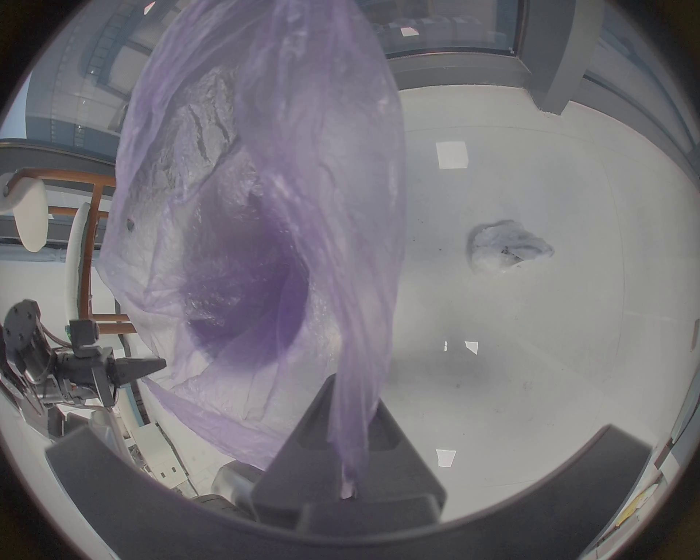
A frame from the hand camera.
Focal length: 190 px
In this picture, how far from the camera is point (x=395, y=332)? Answer in cm. Number only. -> 30.2
How long would a straight line from point (x=399, y=170) to point (x=405, y=265) be? Answer in cm. Number only. -> 17.0
Point (x=405, y=265) is how far from the camera? Answer in cm. Number only. -> 30.1
Could you estimate how far point (x=399, y=170) is from the camera? Answer in cm. Number only. -> 29.7
